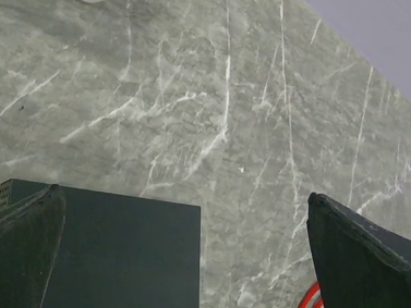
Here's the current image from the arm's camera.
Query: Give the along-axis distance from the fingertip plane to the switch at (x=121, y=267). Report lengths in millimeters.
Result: Roughly 48 mm.
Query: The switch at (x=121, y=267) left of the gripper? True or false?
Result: true
